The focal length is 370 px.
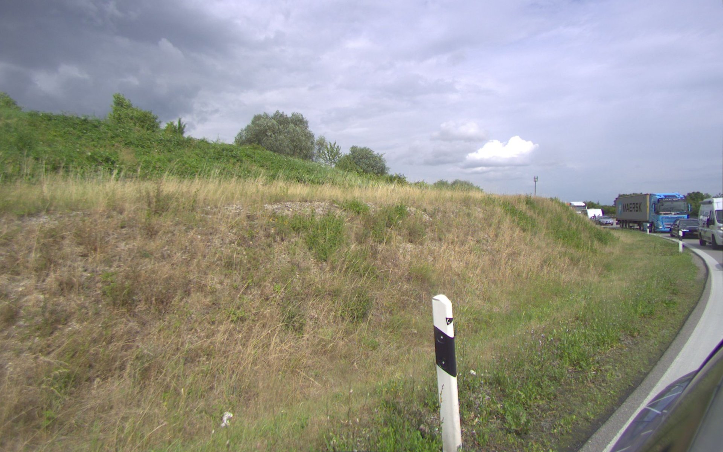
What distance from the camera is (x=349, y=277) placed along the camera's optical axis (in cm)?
681

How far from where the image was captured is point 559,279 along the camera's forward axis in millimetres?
10759

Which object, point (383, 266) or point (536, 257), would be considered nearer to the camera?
point (383, 266)

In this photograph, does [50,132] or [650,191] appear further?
[650,191]

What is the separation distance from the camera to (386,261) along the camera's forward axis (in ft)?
26.0

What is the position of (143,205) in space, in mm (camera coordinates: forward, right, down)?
(6472, -3692, -276)

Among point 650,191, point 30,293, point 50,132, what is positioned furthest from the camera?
point 650,191

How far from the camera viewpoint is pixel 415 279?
304 inches

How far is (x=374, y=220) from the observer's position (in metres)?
8.90

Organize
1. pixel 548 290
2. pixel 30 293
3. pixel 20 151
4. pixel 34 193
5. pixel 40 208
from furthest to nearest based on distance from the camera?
pixel 20 151
pixel 548 290
pixel 34 193
pixel 40 208
pixel 30 293

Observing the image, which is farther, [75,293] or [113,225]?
[113,225]

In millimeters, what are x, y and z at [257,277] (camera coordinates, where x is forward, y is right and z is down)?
(5890, -1565, 846)

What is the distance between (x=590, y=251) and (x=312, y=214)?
11936 mm

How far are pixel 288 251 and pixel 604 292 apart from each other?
7.01m

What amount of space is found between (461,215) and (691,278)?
6086mm

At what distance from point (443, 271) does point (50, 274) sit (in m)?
7.05

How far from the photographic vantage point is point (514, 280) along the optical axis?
9806 millimetres

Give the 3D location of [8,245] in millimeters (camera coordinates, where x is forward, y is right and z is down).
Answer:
(4792, -4464, 295)

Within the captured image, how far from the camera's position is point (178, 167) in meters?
13.1

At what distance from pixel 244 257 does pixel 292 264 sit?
84cm

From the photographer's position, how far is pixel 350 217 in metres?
8.82

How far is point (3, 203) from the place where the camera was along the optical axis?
17.7 feet

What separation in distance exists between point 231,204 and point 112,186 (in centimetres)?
230
